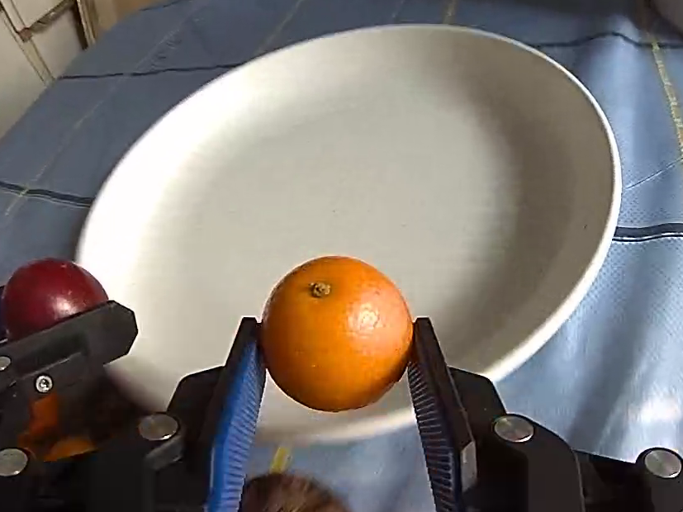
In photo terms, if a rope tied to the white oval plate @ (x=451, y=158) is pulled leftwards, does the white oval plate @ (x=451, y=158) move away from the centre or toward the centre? Toward the centre.
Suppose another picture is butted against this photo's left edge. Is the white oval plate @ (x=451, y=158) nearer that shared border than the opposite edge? No.
